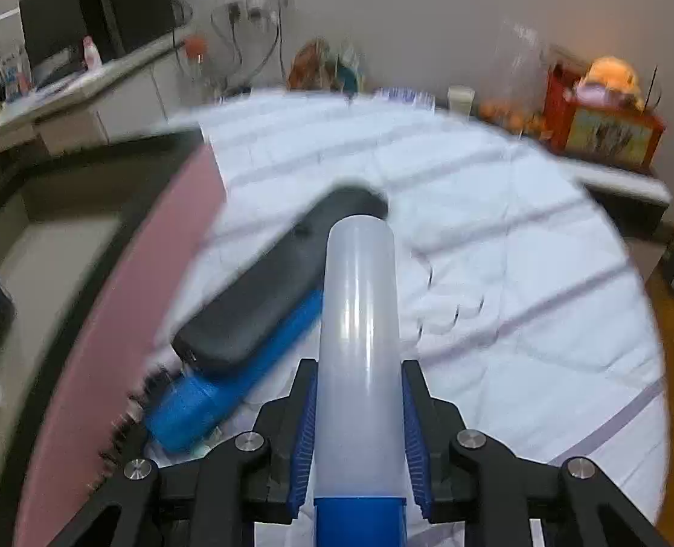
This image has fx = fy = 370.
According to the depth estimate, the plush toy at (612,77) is 66.1 centimeters from the camera.
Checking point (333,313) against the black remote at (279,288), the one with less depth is point (333,313).
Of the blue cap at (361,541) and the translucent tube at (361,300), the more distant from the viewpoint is the translucent tube.
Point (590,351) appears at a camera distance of 14.5 centimeters.
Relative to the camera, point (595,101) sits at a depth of 69.6 centimeters.
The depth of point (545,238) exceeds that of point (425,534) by 9.1 centimeters.
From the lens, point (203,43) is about 91.7 centimeters away.
